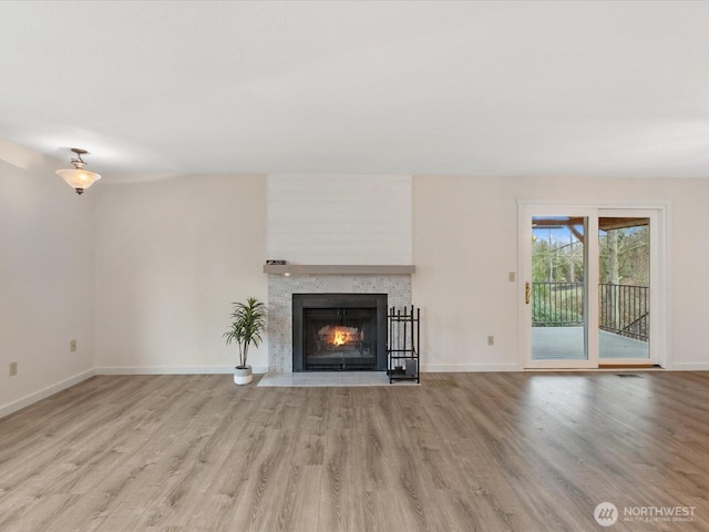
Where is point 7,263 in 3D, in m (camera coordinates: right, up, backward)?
(-3.12, 0.02, -3.30)

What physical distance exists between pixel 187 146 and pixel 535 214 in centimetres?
411

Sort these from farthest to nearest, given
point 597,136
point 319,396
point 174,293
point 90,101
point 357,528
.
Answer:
point 174,293 → point 319,396 → point 597,136 → point 90,101 → point 357,528

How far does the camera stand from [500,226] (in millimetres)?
4645

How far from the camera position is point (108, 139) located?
10.5 feet

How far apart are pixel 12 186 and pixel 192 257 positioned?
1737 millimetres

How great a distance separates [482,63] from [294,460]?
2.71 meters

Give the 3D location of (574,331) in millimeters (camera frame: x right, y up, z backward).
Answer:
(2836, -850, -4734)

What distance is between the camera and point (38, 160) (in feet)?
11.9

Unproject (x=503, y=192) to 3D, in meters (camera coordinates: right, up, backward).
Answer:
(1.88, 0.93, -4.64)

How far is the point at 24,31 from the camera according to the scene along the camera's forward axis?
68.7 inches

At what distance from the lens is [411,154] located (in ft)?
12.2

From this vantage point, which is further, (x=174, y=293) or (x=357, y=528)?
(x=174, y=293)

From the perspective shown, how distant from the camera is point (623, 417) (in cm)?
320

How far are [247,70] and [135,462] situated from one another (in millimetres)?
2598

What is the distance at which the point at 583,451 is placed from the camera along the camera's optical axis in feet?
8.52

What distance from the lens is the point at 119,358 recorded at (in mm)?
4480

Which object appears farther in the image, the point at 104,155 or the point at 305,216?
the point at 305,216

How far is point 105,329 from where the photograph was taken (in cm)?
446

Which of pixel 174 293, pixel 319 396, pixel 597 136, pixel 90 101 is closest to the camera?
pixel 90 101

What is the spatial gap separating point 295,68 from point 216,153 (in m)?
1.91

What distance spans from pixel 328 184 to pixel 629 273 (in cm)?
405
